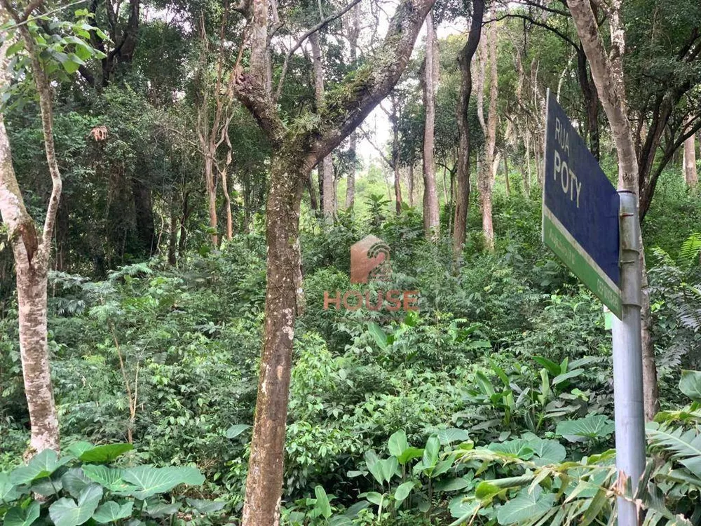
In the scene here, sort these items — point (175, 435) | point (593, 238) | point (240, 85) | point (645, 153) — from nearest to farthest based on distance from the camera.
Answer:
point (593, 238)
point (240, 85)
point (175, 435)
point (645, 153)

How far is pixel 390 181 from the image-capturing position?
123 feet

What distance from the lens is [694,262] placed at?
5.80m

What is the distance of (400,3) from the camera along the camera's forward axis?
168 inches

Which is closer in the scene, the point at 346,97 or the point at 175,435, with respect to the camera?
the point at 346,97

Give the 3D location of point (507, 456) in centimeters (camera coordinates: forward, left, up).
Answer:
(261, -78, -96)

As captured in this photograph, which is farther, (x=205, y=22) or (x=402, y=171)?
(x=402, y=171)

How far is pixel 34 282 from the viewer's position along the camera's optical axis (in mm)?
4398

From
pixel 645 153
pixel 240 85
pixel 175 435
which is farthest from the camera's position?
pixel 645 153

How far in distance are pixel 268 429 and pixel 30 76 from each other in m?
4.26

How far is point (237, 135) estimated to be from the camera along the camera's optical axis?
15367 mm

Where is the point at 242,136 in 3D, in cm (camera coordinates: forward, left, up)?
(1545, 319, 373)

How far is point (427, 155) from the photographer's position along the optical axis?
13.0m

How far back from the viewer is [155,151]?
12.4m

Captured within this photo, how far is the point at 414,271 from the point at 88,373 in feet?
17.6

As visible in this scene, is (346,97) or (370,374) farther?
(370,374)

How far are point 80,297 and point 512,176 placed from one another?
21.7m

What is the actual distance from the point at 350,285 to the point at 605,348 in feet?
14.1

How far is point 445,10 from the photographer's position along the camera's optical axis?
10.5m

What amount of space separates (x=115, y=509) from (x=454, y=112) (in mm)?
14955

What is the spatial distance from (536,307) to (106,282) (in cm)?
522

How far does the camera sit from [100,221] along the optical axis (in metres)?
12.5

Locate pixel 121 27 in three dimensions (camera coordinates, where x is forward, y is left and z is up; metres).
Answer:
(12.92, 5.64, 5.80)
